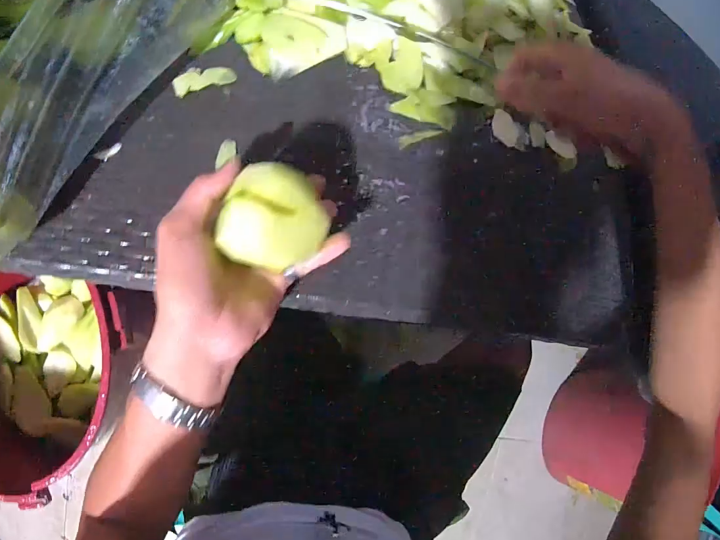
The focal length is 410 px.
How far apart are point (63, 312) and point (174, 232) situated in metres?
0.607

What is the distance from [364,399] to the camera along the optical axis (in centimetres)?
41.5

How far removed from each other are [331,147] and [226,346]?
0.650 feet

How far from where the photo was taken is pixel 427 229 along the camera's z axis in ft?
1.184

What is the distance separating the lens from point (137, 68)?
0.273 metres

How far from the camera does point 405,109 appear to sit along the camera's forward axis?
36.7 centimetres

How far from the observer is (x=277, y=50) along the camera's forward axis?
347mm

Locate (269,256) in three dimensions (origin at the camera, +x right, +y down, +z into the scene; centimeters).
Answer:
(-5.5, -0.9, 24.5)

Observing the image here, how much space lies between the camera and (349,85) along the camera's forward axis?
0.363 m

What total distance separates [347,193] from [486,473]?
1.033 m

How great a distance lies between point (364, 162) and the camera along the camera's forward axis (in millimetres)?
353

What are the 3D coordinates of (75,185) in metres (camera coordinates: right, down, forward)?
(-0.246, -0.082, 0.291)

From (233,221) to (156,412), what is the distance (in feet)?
0.457

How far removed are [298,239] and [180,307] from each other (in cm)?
8.5

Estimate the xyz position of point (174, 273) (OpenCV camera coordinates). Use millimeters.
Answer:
(-112, 1, 229)

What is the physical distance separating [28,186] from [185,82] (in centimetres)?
17.7

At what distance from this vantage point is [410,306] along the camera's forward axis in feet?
1.158

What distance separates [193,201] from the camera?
0.238 meters
